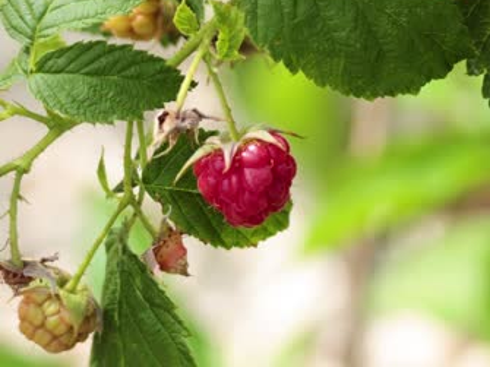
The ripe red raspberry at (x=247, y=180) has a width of 0.7 inches.
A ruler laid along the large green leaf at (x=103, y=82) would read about 1.1 inches.
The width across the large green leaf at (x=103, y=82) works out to 0.6 inches.
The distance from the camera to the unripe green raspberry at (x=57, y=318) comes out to 14.2 inches.
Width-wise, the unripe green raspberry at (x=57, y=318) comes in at 0.6 inches.
